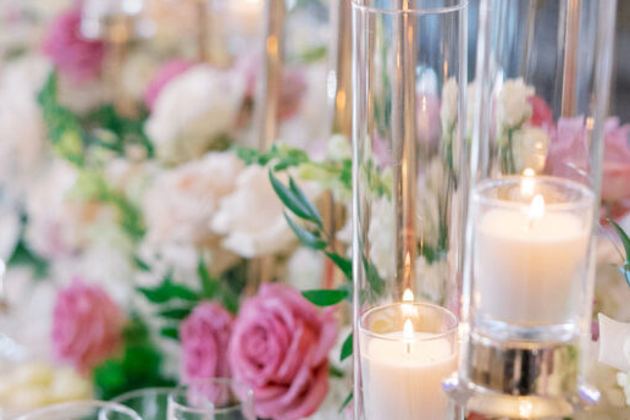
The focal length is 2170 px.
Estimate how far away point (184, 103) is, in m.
1.900
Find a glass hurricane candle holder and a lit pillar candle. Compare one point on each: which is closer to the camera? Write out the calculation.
Glass hurricane candle holder: pixel (409, 242), depth ≈ 117.8 cm
Lit pillar candle: pixel (530, 259), depth ≈ 104.3 cm
Depths: 104.3 < 117.8
Answer: lit pillar candle
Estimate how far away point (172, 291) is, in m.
1.662
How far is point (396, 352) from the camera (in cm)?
115.6
